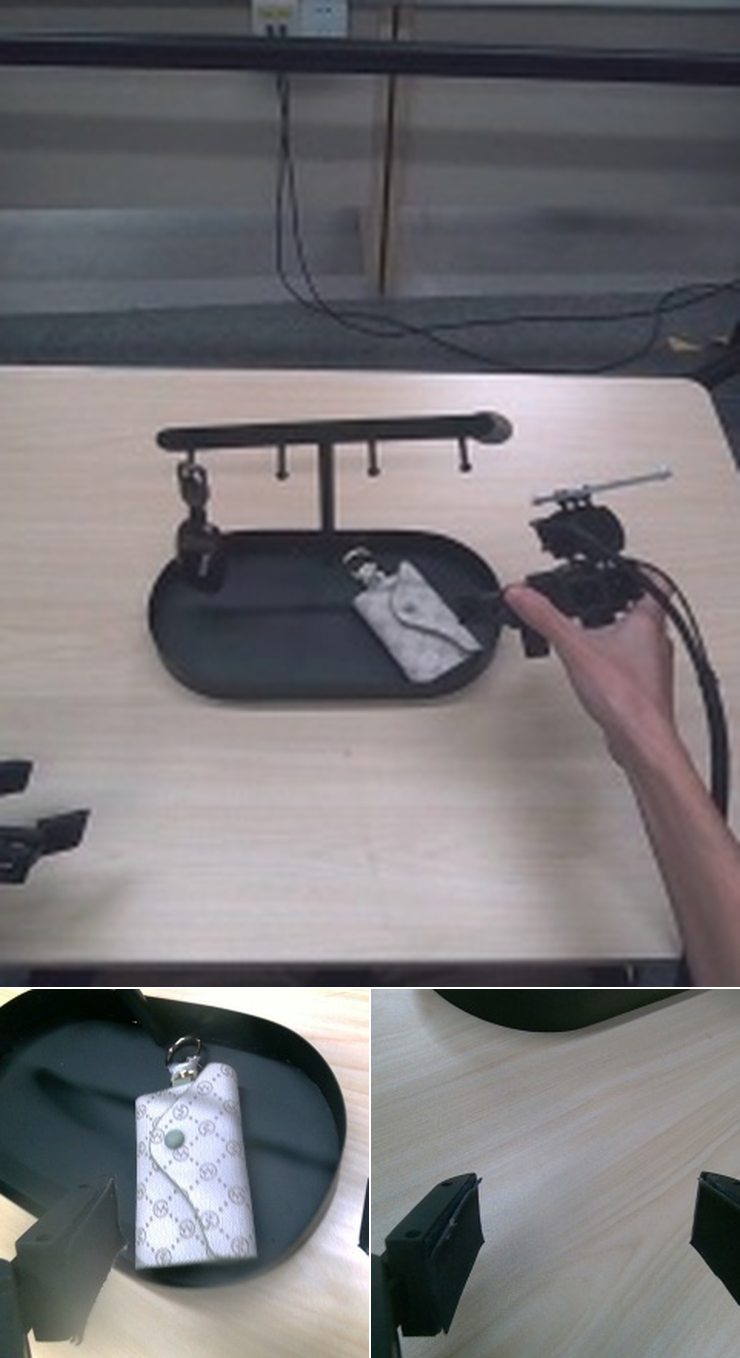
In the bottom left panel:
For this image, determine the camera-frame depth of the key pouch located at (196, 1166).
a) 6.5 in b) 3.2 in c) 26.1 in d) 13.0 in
a) 6.5 in
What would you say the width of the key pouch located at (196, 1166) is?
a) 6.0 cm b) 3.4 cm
a) 6.0 cm
